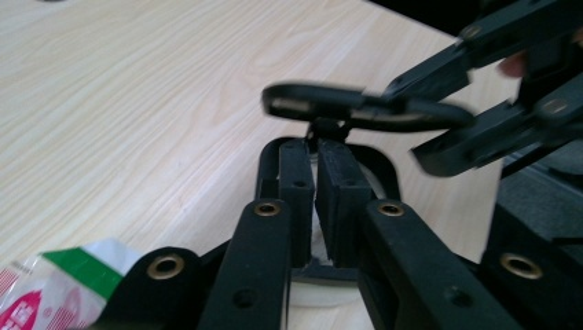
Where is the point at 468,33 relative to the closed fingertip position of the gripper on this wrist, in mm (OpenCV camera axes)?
(77, -66, 33)

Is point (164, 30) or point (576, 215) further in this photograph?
point (576, 215)

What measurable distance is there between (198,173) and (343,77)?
18.5 centimetres

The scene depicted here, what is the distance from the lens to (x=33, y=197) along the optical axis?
0.211 metres

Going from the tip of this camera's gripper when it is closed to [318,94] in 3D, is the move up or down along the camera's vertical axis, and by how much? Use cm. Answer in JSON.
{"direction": "up", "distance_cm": 3.1}

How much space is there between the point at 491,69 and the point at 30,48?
20.00 inches

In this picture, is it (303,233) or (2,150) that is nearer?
(303,233)

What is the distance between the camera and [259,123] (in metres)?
0.274

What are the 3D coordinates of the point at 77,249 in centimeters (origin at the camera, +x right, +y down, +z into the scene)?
(-10.4, 4.1, 14.4)

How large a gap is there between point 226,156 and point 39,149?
0.475 ft

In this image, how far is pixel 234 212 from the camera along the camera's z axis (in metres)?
0.224

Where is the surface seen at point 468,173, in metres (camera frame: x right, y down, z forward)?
(0.162, 0.008, 0.272)

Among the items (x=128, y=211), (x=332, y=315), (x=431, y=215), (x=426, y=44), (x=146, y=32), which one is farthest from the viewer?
(x=426, y=44)

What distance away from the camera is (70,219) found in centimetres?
20.6

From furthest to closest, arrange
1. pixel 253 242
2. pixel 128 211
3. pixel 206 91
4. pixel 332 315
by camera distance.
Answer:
1. pixel 206 91
2. pixel 128 211
3. pixel 332 315
4. pixel 253 242

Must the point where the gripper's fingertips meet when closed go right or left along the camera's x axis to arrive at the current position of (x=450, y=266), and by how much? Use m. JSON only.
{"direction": "right", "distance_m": 0.017}

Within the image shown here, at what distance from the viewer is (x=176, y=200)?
0.224 meters

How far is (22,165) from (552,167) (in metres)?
1.497

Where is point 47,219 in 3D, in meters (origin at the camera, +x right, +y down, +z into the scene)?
(-0.169, 0.037, 0.204)

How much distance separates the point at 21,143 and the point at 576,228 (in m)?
1.427

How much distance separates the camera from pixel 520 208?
1.029m

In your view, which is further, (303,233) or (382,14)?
(382,14)

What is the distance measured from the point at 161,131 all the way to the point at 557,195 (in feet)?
4.438

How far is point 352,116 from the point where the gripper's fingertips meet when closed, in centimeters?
3.1

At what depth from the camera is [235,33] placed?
343mm

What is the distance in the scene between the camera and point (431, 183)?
0.856ft

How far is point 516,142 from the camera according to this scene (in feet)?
0.381
